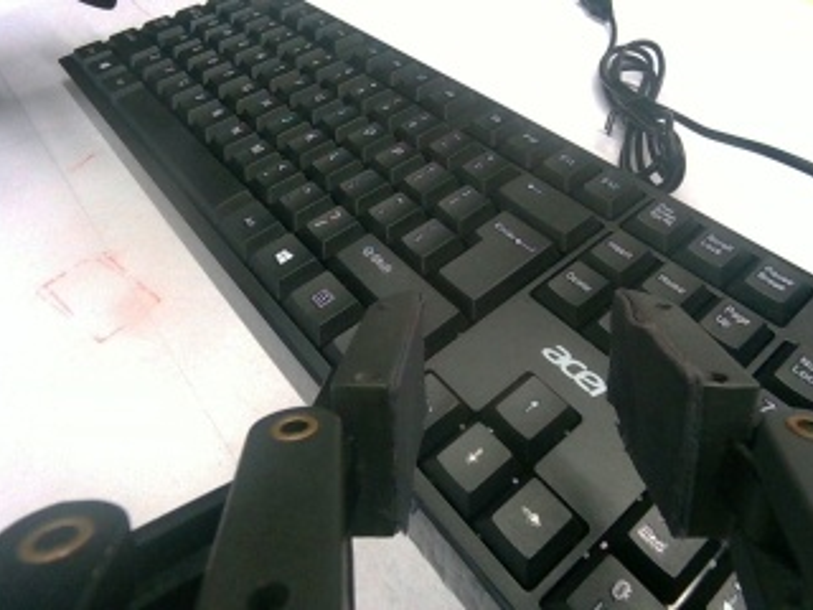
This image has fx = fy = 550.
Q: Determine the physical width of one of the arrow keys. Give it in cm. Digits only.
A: 1.7
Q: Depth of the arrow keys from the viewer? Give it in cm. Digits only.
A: 13.0
